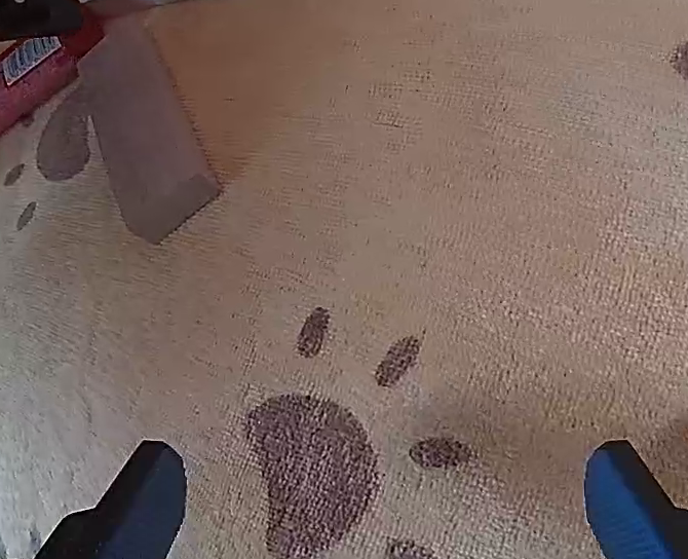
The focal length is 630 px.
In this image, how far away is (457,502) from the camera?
14.4cm

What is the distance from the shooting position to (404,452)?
0.501ft

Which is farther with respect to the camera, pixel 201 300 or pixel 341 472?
pixel 201 300

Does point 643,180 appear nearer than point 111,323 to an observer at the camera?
Yes

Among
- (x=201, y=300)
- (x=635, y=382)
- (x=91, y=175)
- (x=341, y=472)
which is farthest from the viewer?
(x=91, y=175)

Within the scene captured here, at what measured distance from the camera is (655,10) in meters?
0.151

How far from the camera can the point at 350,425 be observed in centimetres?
16.0

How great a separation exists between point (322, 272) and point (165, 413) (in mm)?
65

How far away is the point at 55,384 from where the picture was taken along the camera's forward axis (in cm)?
20.7

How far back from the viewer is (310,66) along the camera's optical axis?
0.194 meters

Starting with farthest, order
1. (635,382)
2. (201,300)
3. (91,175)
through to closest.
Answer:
(91,175), (201,300), (635,382)

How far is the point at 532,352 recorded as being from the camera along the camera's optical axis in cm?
14.6

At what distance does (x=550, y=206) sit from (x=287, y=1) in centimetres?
11.9

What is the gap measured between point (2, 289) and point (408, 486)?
0.182 m

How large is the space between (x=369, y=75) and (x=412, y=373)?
0.090 meters

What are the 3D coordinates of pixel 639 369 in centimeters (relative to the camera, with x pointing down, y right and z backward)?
(2.1, 6.8, -13.4)

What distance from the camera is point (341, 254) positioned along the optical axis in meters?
0.173

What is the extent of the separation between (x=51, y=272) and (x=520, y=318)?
0.554 ft

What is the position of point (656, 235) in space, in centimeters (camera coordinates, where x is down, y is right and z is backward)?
(-1.1, 7.5, -14.0)

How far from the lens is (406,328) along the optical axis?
16.0 cm

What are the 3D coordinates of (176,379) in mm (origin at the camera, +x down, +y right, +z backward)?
(30, -51, -185)

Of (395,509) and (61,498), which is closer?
(395,509)

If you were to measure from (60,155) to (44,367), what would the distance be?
0.085 metres
